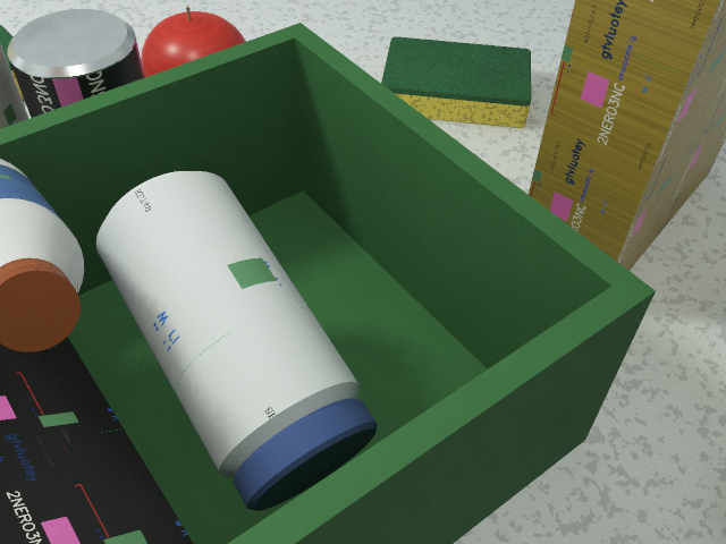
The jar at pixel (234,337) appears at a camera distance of 29.7 cm.
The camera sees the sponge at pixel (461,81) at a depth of 56.8 cm.
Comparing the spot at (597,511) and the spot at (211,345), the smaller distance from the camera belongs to the spot at (211,345).
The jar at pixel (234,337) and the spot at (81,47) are 24.0 cm apart.
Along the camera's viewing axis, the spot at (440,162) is 36.6 cm out.
